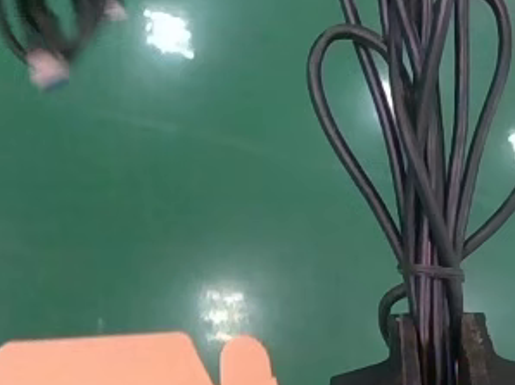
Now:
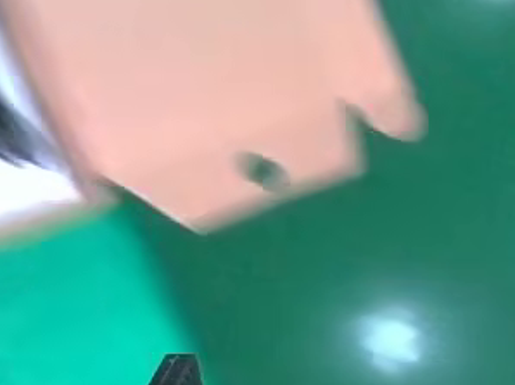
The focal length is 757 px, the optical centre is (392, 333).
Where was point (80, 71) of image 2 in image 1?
out of view
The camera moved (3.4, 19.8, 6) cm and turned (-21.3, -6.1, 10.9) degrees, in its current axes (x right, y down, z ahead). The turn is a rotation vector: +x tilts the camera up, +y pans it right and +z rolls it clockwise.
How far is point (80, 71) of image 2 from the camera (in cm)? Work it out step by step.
Same point in image 1: out of view, so can't triangulate
Depth ≈ 43.9 cm
